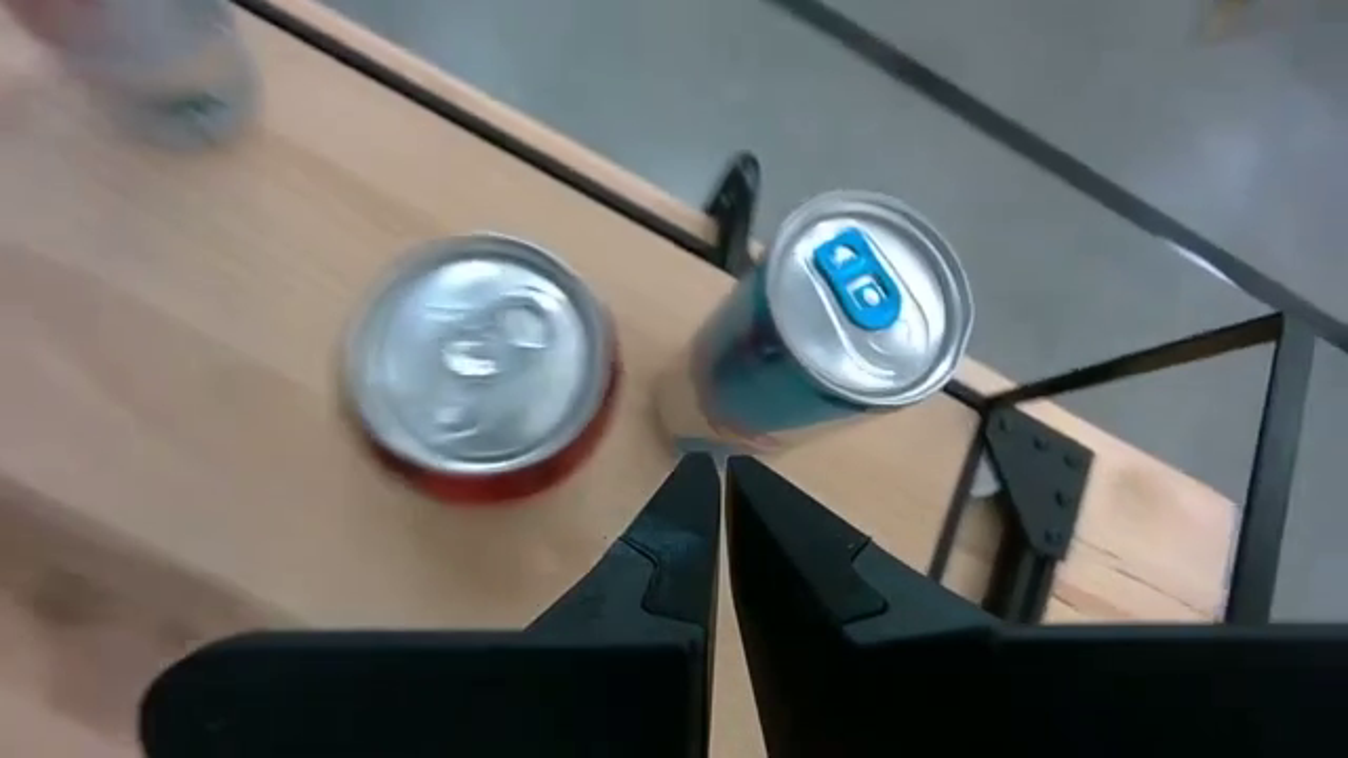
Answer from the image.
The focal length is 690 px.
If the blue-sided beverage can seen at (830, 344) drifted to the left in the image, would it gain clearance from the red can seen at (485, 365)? no
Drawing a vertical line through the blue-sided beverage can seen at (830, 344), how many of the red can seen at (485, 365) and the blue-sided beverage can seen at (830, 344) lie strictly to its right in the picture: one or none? none
